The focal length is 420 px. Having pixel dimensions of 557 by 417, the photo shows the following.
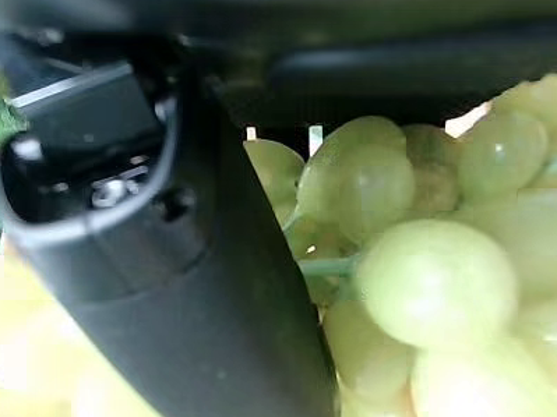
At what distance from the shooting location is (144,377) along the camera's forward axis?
0.064 m

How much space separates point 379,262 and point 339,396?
0.032 m

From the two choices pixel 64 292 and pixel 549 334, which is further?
pixel 549 334

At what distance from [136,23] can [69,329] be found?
6.7 cm

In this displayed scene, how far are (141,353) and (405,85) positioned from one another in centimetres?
5.6

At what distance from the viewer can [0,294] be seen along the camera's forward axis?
0.312 feet

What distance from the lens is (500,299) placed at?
68mm

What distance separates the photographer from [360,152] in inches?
3.51

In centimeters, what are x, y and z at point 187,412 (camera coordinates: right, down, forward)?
(-1.6, 3.5, 7.0)

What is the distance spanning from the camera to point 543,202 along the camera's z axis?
3.46 inches

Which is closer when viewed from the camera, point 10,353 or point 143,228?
point 143,228

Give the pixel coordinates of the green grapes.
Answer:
[448, 289]

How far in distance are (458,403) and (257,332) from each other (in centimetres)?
4.3

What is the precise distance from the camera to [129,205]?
0.159 ft

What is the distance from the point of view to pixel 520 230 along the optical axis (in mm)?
85

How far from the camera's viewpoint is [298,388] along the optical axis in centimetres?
7.2

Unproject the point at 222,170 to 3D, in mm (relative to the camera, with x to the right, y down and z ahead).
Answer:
(-8, -5, 58)
